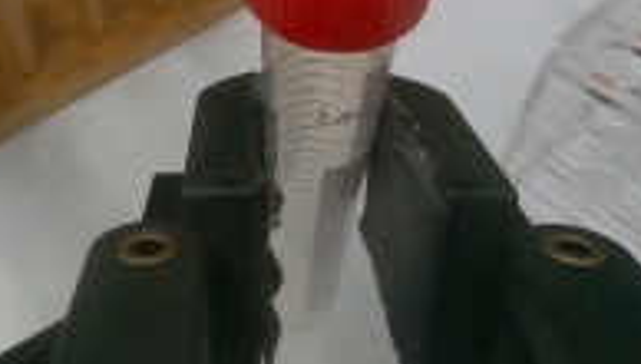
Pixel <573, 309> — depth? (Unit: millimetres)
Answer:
66 mm.
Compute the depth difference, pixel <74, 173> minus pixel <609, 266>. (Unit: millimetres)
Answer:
185 mm.
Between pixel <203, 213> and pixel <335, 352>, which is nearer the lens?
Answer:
Pixel <203, 213>.
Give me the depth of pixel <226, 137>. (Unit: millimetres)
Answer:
83 mm.
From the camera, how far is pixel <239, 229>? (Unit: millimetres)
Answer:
75 mm.
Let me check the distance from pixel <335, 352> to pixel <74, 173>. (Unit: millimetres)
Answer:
113 mm.
